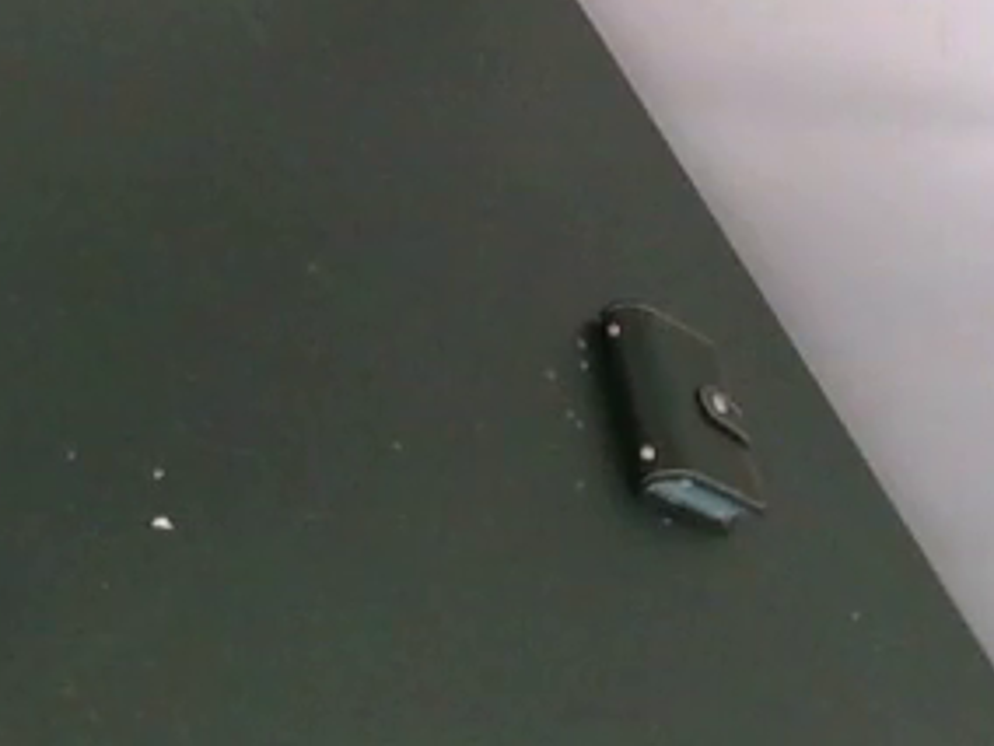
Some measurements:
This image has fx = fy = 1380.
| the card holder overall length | 11.3 centimeters |
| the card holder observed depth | 65.5 centimeters |
